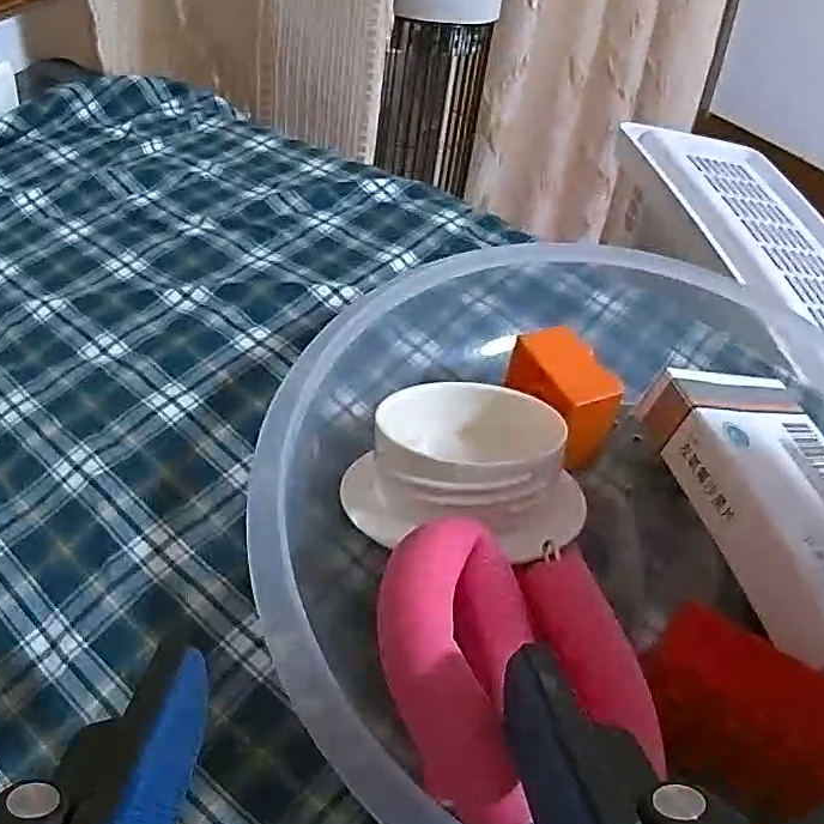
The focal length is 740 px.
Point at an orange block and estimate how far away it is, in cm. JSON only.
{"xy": [550, 364], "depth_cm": 20.7}
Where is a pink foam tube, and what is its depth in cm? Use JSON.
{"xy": [570, 613], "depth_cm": 15.5}
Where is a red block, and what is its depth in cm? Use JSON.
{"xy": [756, 721], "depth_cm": 14.0}
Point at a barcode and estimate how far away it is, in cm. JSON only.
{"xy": [803, 435], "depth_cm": 20.9}
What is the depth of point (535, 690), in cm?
10.5
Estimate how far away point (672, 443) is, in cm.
20.5
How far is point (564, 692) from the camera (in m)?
0.102
